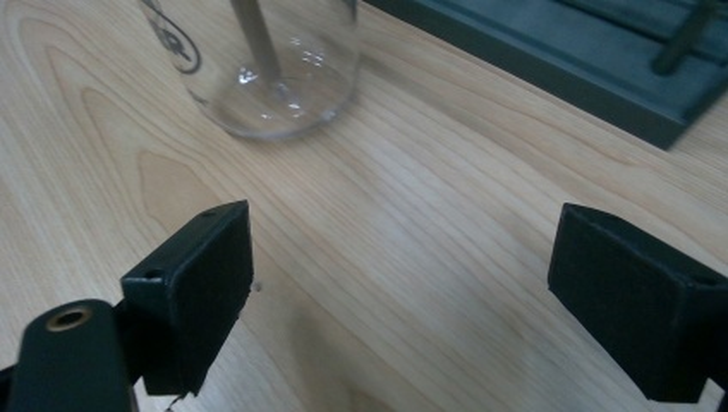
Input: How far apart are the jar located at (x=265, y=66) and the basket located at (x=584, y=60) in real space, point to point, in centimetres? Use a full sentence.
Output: The estimated distance from the basket located at (x=584, y=60) to the jar located at (x=265, y=66) is 12.7 centimetres.
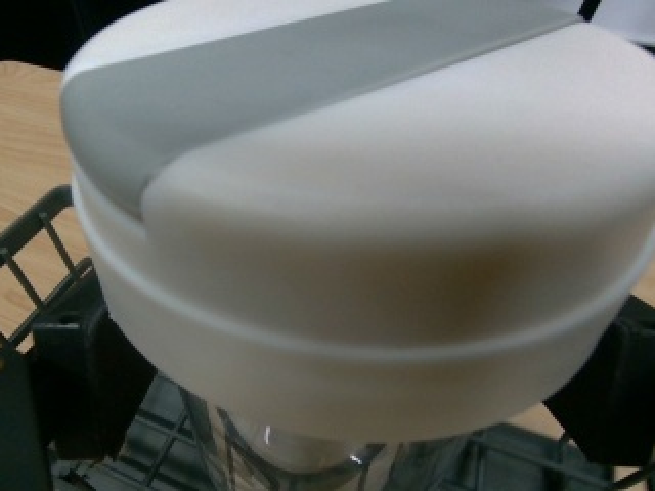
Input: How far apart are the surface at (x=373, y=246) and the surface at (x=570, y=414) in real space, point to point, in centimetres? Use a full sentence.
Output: The estimated distance from the surface at (x=570, y=414) to the surface at (x=373, y=246) is 6.4 centimetres.
